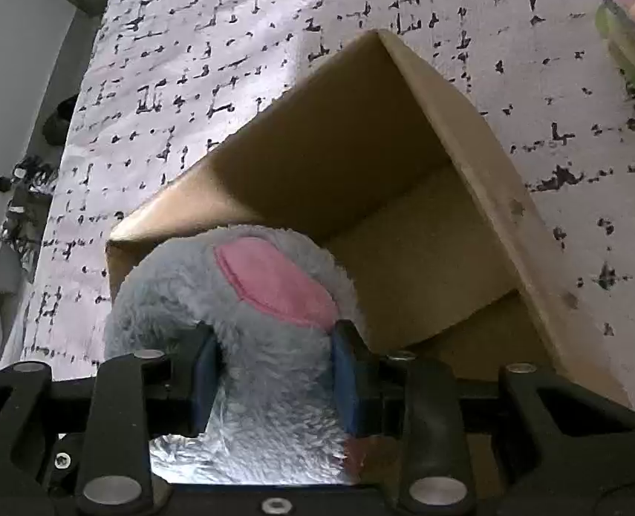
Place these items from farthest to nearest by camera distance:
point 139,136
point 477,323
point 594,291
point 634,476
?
point 139,136 > point 477,323 > point 594,291 > point 634,476

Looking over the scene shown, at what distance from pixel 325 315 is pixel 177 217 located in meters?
0.116

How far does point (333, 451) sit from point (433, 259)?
0.405ft

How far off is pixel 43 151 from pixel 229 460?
1408 millimetres

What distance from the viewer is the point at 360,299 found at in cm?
25.0

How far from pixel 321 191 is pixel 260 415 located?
129 millimetres

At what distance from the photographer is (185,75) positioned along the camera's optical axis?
389 millimetres

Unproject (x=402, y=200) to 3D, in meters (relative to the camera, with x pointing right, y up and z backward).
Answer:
(0.039, 0.026, -0.252)

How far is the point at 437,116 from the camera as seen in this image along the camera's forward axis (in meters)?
0.148

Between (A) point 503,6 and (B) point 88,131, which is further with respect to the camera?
(B) point 88,131

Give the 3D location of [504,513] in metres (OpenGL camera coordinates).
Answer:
(0.021, -0.029, -0.055)

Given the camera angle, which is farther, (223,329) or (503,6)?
(503,6)

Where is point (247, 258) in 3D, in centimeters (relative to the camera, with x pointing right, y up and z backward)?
(-1.7, 0.0, -13.4)

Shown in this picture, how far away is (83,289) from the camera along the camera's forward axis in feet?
1.214

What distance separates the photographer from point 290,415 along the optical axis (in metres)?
0.126

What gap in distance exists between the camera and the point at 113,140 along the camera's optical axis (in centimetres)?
40.2

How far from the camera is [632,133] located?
20.2cm

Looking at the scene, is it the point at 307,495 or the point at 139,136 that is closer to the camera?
the point at 307,495

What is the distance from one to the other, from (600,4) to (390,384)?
0.222m

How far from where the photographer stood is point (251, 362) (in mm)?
124

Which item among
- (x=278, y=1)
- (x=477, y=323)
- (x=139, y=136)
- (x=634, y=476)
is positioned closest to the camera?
(x=634, y=476)

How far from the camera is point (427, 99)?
0.152 meters

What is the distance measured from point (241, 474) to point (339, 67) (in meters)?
0.131
